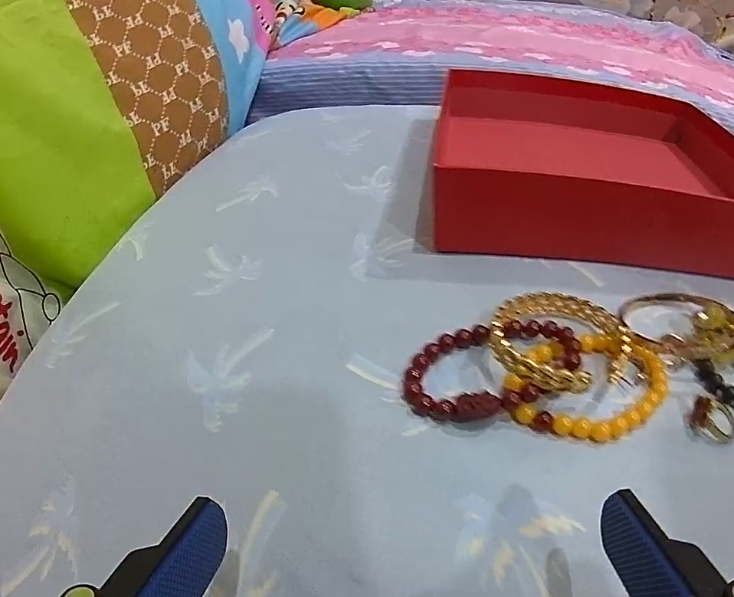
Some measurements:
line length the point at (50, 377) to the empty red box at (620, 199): 293mm.
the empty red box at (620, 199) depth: 201mm.
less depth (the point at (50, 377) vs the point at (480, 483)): The point at (480, 483).
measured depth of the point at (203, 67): 385mm.
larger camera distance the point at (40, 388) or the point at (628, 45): The point at (628, 45).
